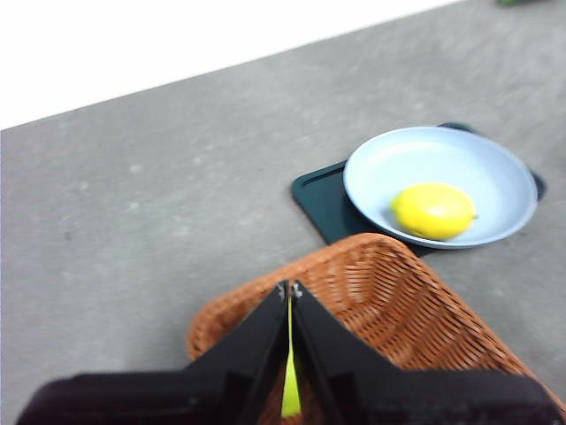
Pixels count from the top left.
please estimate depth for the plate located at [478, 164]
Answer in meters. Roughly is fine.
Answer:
About 0.51 m.
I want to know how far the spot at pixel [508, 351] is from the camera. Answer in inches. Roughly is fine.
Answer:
About 11 in.
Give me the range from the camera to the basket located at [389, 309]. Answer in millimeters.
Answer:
About 359 mm.
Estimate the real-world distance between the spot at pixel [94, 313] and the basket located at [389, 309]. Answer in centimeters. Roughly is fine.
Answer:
About 28 cm.
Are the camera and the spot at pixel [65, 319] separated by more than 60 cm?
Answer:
Nope.
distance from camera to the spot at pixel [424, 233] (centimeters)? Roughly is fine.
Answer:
About 40 cm.
